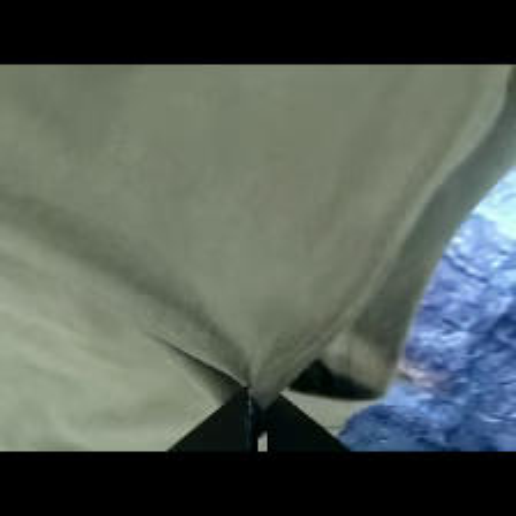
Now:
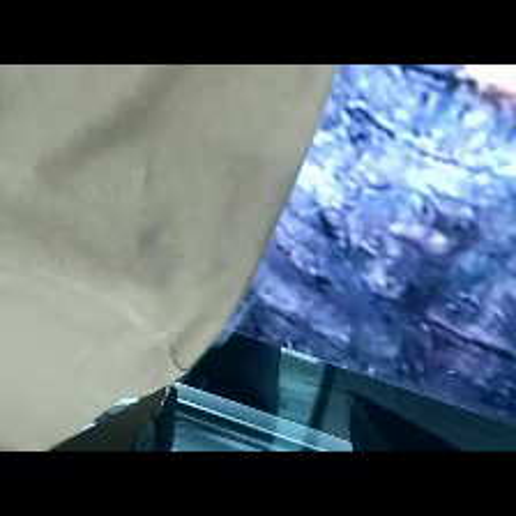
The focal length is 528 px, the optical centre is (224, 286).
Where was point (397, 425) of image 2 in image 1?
on the gripper
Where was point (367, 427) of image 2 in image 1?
on the gripper
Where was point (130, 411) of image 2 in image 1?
on the gripper
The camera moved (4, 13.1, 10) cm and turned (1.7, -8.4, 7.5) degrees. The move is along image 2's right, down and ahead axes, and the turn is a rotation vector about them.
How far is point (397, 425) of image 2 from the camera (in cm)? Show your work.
Match in image 1: it moves with the camera, so can't triangulate
Estimated depth ≈ 15.3 cm
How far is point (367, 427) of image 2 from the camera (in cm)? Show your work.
Match in image 1: it moves with the camera, so can't triangulate
Estimated depth ≈ 16.5 cm
